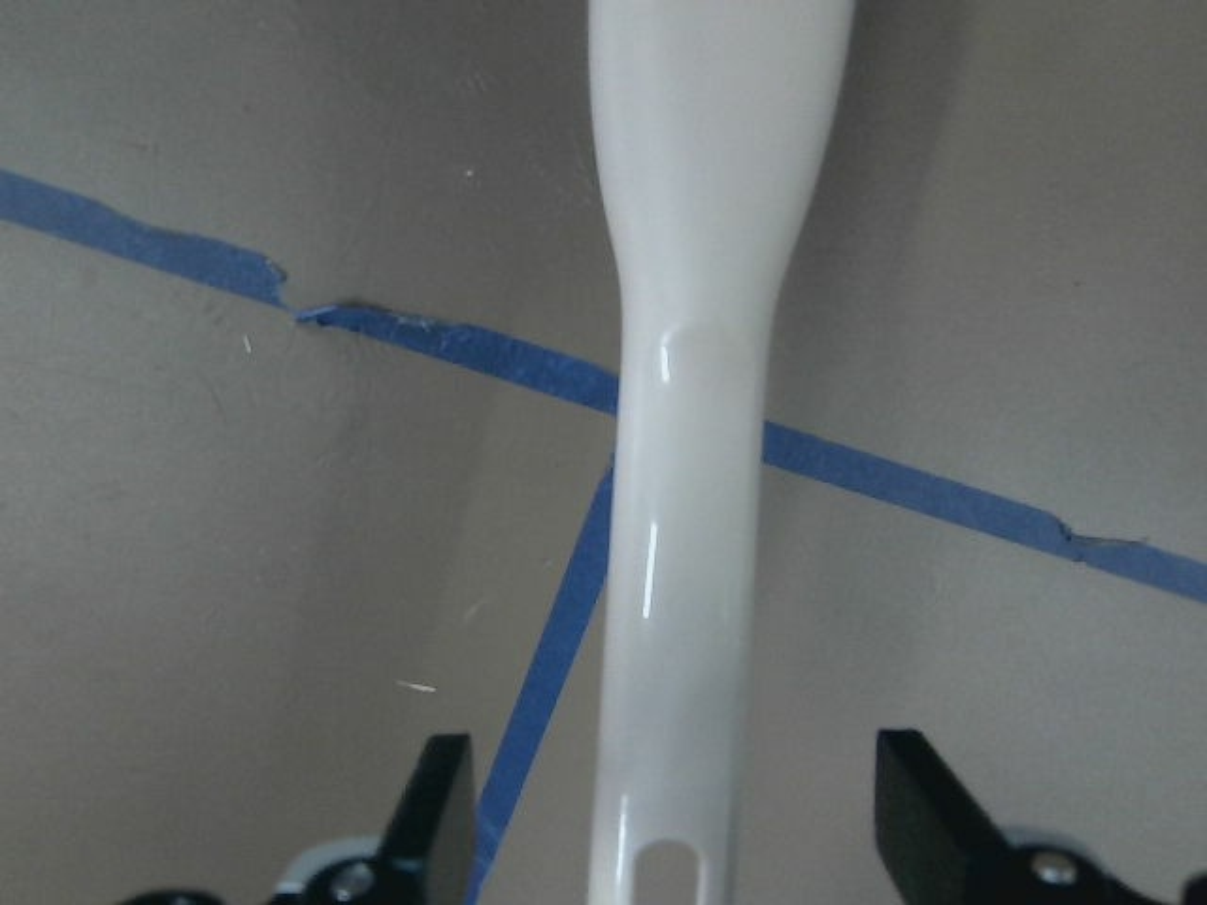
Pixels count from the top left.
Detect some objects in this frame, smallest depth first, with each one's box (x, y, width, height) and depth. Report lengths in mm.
white plastic spoon: [588, 0, 264, 905], 121 mm
blue tape: [0, 170, 285, 137], 179 mm
blue tape: [300, 305, 907, 298], 194 mm
blue tape: [466, 469, 145, 436], 213 mm

